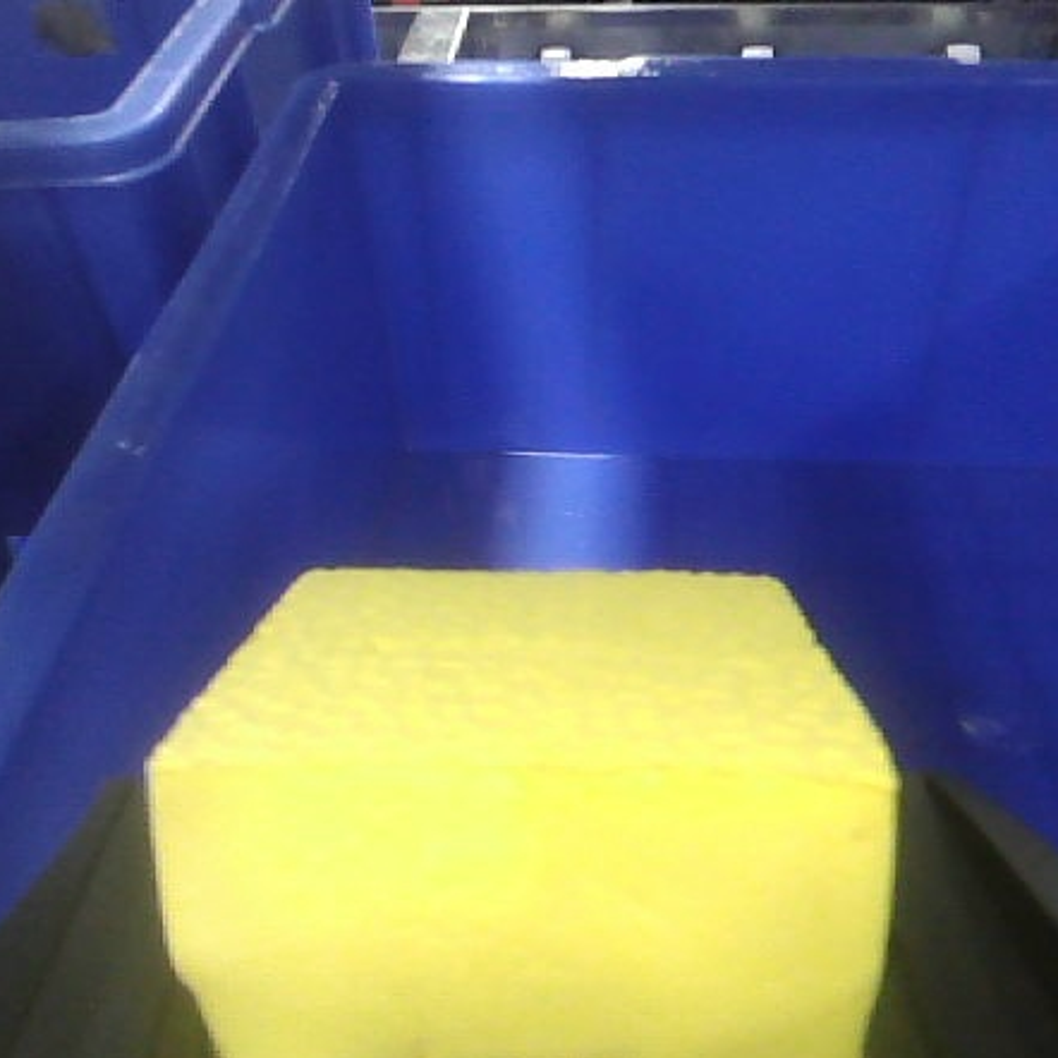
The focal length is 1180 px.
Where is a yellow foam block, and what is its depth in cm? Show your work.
Position in the image: (523, 848)
Opposite edges: (159, 859), (891, 859)
Apparent size = 891 - 159 = 732 px
Physical size: about 5.2 cm
Depth = focal length * physical size / apparent size = 1180 * 5.2 / 732 = 8.4 cm
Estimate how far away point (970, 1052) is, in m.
0.079
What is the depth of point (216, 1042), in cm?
8.7
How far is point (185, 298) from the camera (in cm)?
31.9
